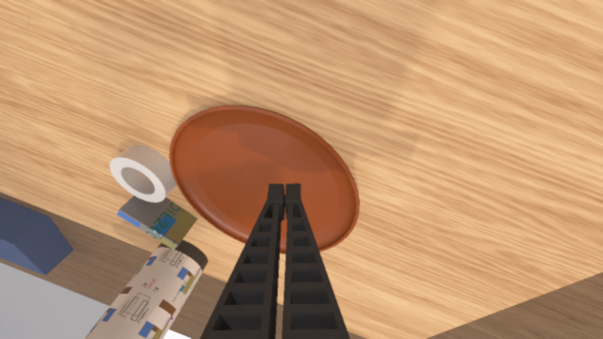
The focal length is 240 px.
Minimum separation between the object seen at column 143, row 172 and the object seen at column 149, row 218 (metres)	0.005
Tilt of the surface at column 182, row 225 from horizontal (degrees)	90
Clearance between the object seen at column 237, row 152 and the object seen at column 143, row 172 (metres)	0.006
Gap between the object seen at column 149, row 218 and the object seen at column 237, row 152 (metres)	0.026
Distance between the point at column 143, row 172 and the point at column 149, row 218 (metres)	0.055
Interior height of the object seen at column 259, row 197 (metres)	0.008
